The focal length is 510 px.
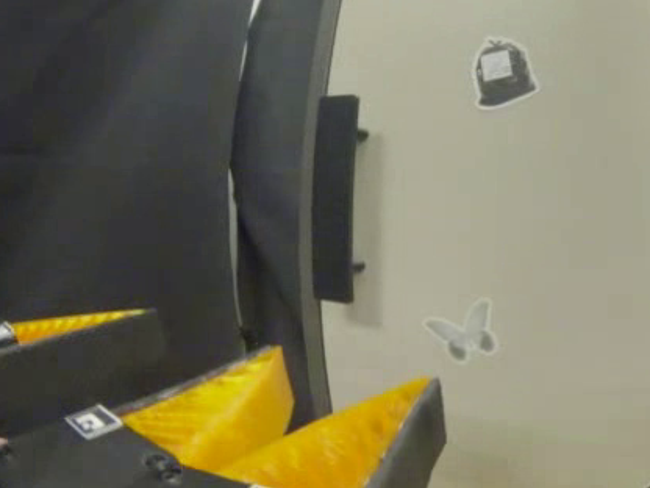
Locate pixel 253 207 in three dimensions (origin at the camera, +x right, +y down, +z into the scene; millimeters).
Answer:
(-159, -84, 1090)

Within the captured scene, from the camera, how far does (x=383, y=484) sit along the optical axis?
0.347 feet

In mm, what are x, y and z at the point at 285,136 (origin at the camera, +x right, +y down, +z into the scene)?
(-96, -250, 1065)

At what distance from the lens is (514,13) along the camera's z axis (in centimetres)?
28.1

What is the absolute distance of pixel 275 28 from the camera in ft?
3.500

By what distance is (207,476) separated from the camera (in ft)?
0.310

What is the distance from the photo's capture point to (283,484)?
10.2cm

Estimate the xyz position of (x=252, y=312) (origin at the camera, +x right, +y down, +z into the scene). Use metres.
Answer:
(-0.171, 0.167, 1.108)

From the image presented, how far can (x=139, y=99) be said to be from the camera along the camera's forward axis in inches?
30.71

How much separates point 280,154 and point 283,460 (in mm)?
998

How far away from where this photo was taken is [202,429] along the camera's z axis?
12.1 centimetres

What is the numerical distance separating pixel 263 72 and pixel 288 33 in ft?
0.374

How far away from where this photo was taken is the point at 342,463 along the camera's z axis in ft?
0.371

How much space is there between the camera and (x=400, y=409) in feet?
0.477
